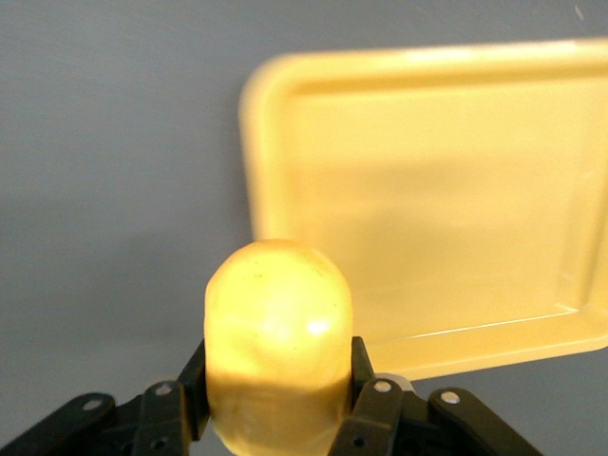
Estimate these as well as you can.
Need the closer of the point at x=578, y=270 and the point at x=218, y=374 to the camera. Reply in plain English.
The nearer one is the point at x=218, y=374.
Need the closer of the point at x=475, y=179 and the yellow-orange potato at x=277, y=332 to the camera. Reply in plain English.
The nearer one is the yellow-orange potato at x=277, y=332.
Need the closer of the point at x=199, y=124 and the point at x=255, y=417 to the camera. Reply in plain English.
The nearer one is the point at x=255, y=417.
